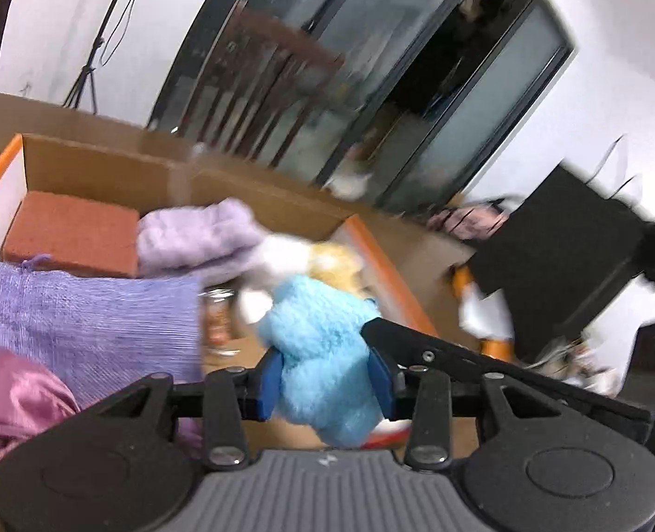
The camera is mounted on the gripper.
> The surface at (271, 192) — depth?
roughly 313 millimetres
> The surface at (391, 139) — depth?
roughly 2537 millimetres
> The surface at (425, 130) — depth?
roughly 2280 millimetres
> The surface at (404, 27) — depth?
roughly 1668 millimetres
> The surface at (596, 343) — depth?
roughly 1861 millimetres
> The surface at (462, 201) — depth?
roughly 2561 millimetres
